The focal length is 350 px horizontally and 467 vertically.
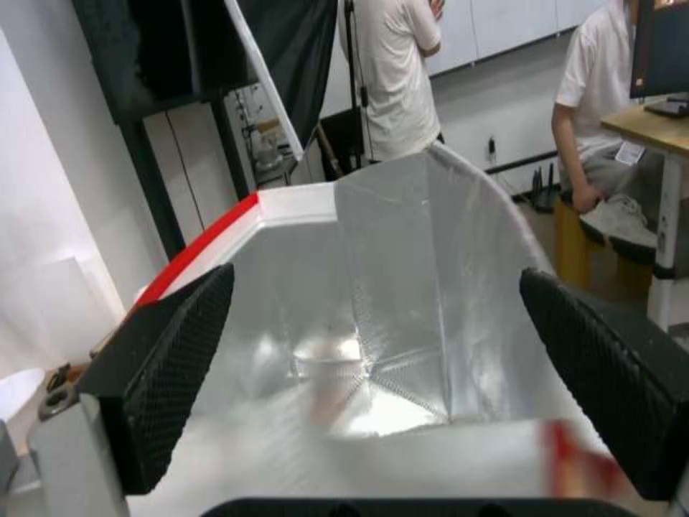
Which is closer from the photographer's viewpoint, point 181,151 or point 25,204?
point 25,204

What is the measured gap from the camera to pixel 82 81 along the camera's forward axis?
0.806 m

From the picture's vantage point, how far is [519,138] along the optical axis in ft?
8.565

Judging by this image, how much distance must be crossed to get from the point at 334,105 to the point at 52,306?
6.744 ft

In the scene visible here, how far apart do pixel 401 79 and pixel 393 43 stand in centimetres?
11.2

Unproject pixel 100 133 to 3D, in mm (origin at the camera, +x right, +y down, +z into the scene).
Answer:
(-595, -232, 838)

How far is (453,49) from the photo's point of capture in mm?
2161

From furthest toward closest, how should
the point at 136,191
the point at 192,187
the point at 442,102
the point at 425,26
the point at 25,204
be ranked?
the point at 442,102 > the point at 425,26 > the point at 192,187 > the point at 136,191 > the point at 25,204

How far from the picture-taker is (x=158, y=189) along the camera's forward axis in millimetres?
882

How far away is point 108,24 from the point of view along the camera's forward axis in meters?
0.742

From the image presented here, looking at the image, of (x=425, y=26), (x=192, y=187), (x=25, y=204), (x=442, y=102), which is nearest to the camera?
(x=25, y=204)

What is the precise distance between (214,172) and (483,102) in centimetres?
206.9

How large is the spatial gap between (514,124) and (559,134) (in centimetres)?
124.7

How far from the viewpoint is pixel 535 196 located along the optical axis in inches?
102.96

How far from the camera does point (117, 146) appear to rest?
2.868 feet

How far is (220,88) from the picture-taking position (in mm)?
1085

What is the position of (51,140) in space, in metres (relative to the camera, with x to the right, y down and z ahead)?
(-0.617, -0.190, 0.722)

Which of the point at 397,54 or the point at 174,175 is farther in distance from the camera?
the point at 397,54

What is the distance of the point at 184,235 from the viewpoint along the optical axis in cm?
103.4

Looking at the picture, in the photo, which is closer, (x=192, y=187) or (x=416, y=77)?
(x=192, y=187)

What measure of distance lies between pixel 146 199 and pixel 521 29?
2.152 meters

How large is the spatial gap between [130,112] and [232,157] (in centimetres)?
56.5

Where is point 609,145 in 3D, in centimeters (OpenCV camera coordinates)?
(108.1, -35.7, 142.0)
